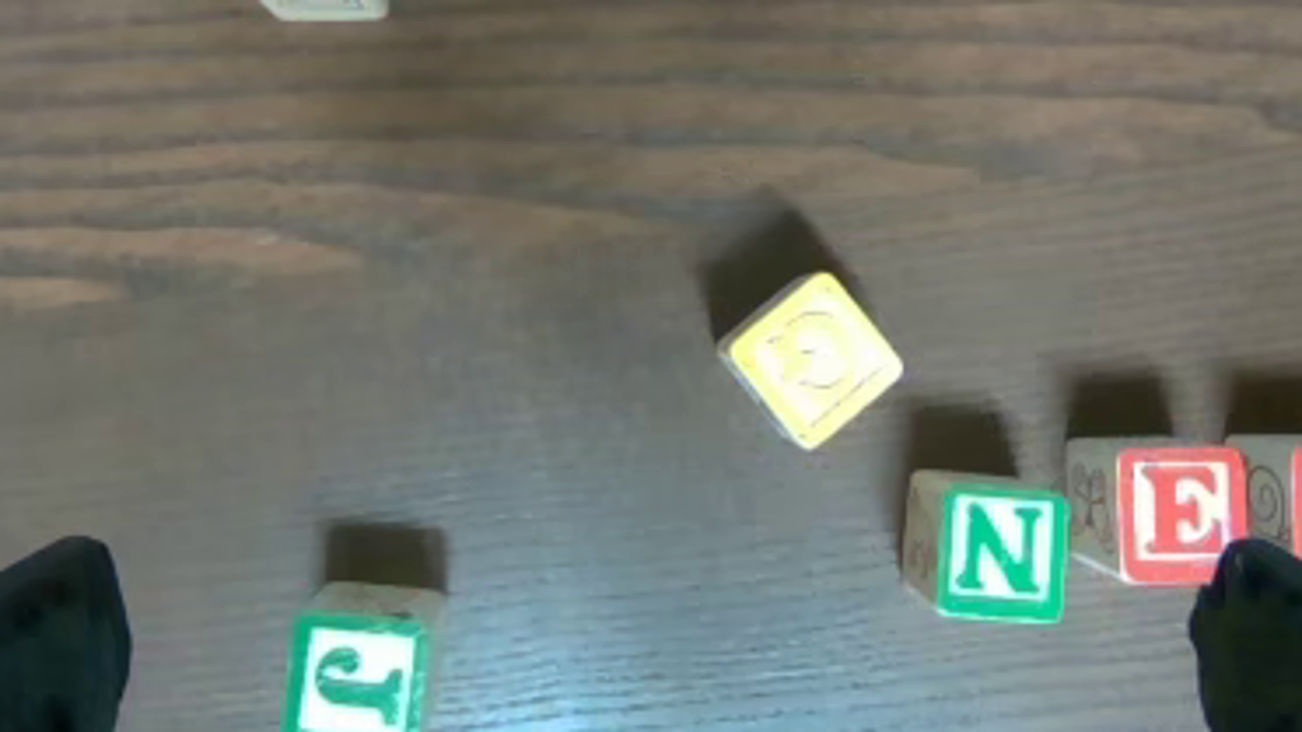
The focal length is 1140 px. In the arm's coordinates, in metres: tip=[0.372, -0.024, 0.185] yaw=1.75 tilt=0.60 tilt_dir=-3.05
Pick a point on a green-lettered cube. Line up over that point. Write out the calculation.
Green-lettered cube: pixel (358, 677)
Going straight down, the gripper lands at: (601, 449)
Error right in the picture ≈ -0.052 m
Error up in the picture ≈ -0.047 m
Picture right, in the arm's axes = (cos(yaw), sin(yaw)) = (cos(1.75), sin(1.75)) = (-0.178, 0.984)
Picture up, in the arm's axes = (-sin(yaw), cos(yaw)) = (-0.984, -0.178)
Move = error right × picture right + error up × picture up = -0.052 × (-0.178, 0.984) + (-0.047) × (-0.984, -0.178) = (0.056, -0.043) m
New position = tip + move = (0.372, -0.024) + (0.056, -0.043) = (0.428, -0.067) m
Distance to move = √(0.056² + (-0.043)²) = 0.071 m
Lined up before the move (within 0.02 m)? 0.071 ≥ 0.02, so no
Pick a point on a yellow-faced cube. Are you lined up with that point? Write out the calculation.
Yellow-faced cube: pixel (810, 358)
Going straight down, the gripper lands at: (601, 449)
Error right in the picture ≈ 0.047 m
Error up in the picture ≈ 0.023 m
Picture right, in the arm's axes = (cos(yaw), sin(yaw)) = (cos(1.75), sin(1.75)) = (-0.178, 0.984)
Picture up, in the arm's axes = (-sin(yaw), cos(yaw)) = (-0.984, -0.178)
Move = error right × picture right + error up × picture up = 0.047 × (-0.178, 0.984) + 0.023 × (-0.984, -0.178) = (-0.031, 0.042) m
New position = tip + move = (0.372, -0.024) + (-0.031, 0.042) = (0.341, 0.018) m
Distance to move = √((-0.031)² + 0.042²) = 0.052 m
Lined up (within 0.02 m)? 0.052 ≥ 0.02, so no
